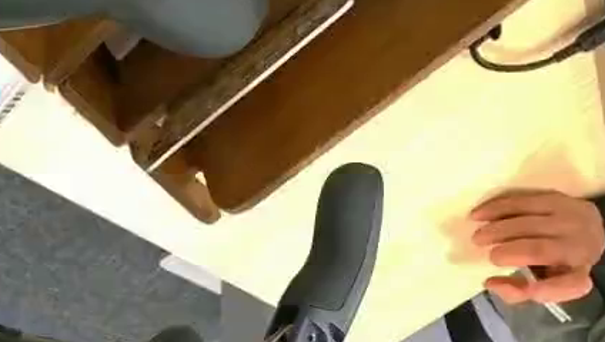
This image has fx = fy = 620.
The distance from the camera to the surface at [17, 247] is 1.361 m.
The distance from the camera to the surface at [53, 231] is 1.365 m.
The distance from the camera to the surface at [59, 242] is 1.395 m.
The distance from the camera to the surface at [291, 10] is 0.148 m.
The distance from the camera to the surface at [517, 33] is 0.364 m.
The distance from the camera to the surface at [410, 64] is 0.163 m.
